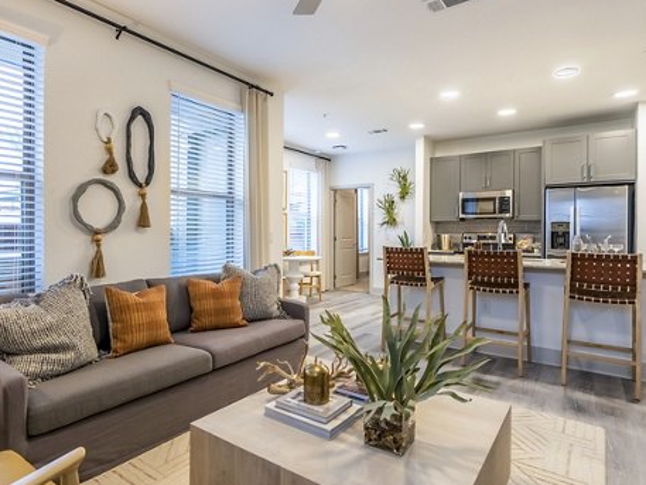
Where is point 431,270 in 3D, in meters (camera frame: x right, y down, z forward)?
(1.13, 0.30, 4.40)

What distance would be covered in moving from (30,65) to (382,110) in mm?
3853

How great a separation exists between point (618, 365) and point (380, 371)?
118 inches

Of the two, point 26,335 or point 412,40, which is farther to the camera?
point 412,40

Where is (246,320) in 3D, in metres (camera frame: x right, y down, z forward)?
(-0.61, 0.61, 3.18)

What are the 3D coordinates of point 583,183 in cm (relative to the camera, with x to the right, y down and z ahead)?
(327, -75, 545)

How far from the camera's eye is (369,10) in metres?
2.94

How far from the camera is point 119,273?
301 centimetres

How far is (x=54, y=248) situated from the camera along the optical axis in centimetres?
258

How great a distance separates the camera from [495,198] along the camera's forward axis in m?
6.25

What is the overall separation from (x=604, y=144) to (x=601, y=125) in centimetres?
64

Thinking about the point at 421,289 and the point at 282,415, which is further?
the point at 421,289

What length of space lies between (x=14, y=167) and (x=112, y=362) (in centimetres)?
138

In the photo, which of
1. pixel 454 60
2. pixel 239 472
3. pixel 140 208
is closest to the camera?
pixel 239 472

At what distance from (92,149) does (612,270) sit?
3.83 meters

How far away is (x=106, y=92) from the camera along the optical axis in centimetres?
288

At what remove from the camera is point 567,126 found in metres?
6.00

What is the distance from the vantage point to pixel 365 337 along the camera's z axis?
4663 millimetres

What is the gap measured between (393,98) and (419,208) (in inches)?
95.2

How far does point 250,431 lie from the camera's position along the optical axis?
5.10ft

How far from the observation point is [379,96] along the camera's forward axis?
4.76m

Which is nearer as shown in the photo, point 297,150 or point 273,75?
point 273,75

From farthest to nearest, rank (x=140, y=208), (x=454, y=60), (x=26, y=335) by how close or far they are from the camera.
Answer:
1. (x=454, y=60)
2. (x=140, y=208)
3. (x=26, y=335)
